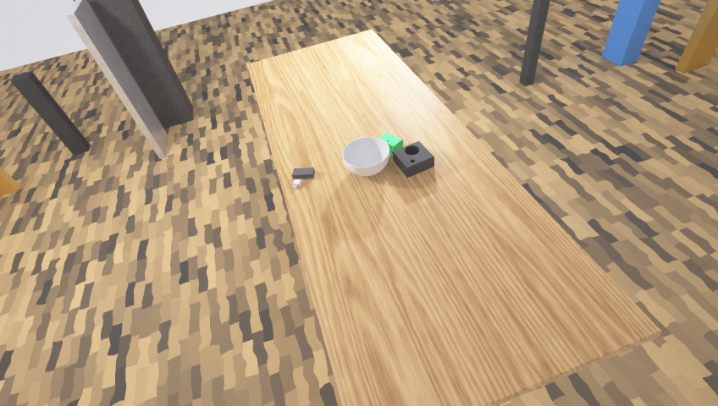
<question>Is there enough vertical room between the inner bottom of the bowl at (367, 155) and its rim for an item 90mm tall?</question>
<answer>no</answer>
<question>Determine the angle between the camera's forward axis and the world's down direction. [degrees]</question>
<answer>44</answer>
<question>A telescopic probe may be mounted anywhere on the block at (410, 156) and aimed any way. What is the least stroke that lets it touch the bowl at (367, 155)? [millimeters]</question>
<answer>14</answer>
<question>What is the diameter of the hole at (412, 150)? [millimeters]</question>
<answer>41</answer>
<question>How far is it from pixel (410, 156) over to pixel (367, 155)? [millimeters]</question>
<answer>133</answer>
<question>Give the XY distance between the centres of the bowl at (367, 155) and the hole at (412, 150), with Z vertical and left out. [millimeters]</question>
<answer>128</answer>
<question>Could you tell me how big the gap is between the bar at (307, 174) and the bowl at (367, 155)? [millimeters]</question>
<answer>95</answer>
